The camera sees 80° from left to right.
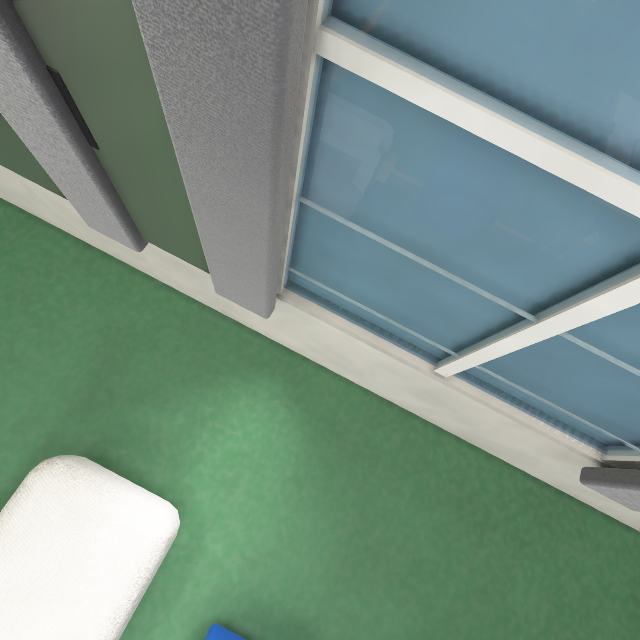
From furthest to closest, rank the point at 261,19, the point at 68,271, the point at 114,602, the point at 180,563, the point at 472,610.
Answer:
the point at 68,271
the point at 472,610
the point at 180,563
the point at 114,602
the point at 261,19

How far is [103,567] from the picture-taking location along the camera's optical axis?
65.00 inches

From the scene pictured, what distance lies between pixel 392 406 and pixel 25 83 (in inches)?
89.44

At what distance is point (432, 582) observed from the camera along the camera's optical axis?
7.164 feet

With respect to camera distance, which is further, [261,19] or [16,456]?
[16,456]

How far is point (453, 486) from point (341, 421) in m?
0.810

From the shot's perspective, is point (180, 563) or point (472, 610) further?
point (472, 610)

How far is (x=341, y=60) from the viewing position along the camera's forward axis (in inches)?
24.54

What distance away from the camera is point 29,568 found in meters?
1.612

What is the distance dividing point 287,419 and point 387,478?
71.5 centimetres

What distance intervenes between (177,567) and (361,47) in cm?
241.1

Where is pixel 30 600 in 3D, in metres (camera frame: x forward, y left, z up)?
(1.578, 1.210, -1.172)

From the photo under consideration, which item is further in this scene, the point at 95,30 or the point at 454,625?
the point at 454,625

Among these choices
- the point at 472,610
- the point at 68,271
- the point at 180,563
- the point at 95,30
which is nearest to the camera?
the point at 95,30

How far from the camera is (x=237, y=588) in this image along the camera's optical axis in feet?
6.673

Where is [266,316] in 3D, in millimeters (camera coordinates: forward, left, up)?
(1606, 228, 15)

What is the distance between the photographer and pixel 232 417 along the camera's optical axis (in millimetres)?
2309

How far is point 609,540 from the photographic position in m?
2.411

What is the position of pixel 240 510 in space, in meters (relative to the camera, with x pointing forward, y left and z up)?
(2.155, 0.454, -1.087)

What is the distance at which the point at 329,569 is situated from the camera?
6.979ft

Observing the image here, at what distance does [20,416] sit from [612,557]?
3.674 meters

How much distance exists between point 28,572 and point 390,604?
5.873ft

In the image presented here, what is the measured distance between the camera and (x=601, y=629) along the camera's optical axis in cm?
223.7
